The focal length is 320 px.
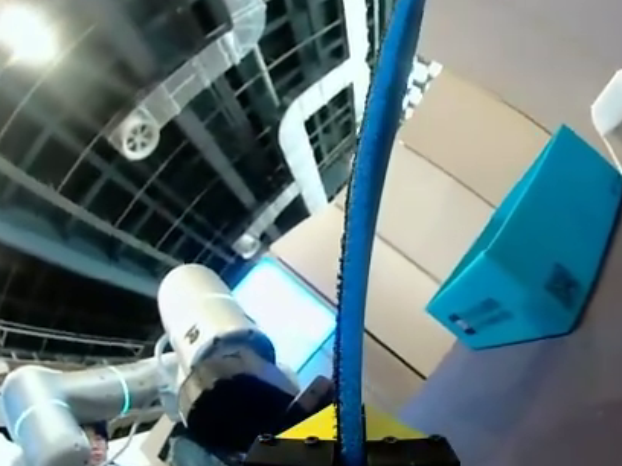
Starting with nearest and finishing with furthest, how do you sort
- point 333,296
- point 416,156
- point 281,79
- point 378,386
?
point 378,386, point 333,296, point 416,156, point 281,79

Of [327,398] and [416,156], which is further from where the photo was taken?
[416,156]

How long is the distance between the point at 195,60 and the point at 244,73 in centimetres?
136.9

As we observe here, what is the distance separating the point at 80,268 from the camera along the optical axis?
147.11 inches

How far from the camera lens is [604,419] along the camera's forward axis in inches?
4.82

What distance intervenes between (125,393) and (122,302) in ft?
17.662

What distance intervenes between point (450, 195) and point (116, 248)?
4.782 metres

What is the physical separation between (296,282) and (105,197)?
359.7cm

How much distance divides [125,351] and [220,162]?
13.168 ft

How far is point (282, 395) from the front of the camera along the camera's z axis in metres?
0.214

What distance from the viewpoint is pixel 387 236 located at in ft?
7.533

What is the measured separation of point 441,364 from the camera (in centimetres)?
74.8

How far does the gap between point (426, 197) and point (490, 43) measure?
4.217 feet

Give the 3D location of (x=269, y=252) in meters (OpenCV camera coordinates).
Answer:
(-0.280, 0.123, 2.136)

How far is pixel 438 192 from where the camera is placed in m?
2.369

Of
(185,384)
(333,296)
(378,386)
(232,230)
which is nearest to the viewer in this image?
(185,384)

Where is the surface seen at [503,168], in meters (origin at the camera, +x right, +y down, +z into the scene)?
(1.455, -0.561, 2.135)

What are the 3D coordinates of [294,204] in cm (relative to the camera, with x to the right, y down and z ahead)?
(-32.5, -57.1, 645.8)

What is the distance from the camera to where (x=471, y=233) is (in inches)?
86.73

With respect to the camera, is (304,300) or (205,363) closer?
(205,363)

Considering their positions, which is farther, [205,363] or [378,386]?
[378,386]

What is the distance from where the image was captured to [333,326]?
5.973 feet

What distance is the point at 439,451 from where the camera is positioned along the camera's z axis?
0.064 metres
